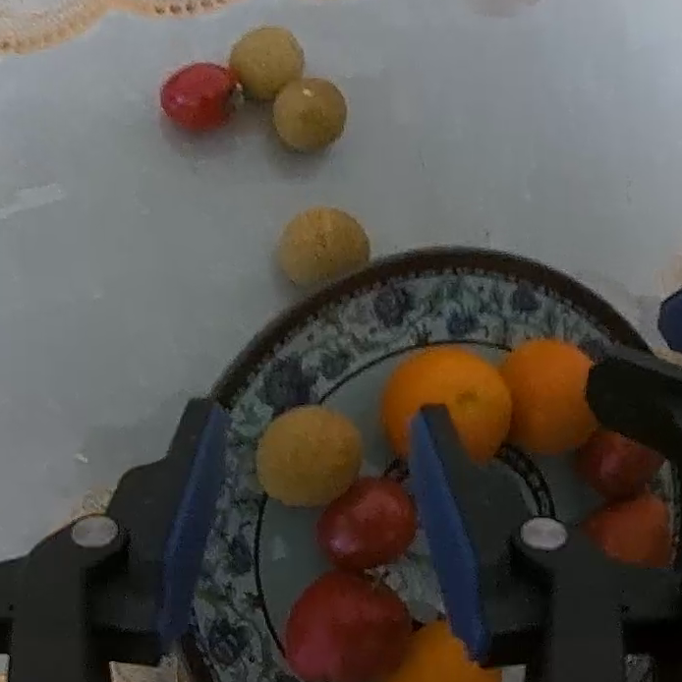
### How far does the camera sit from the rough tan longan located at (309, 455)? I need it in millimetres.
143 mm.

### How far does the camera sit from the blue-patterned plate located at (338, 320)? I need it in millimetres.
168 mm.

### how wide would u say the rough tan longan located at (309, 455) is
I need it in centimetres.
2.7 cm.

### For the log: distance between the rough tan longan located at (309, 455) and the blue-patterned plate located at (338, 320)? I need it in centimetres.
4.1 cm.

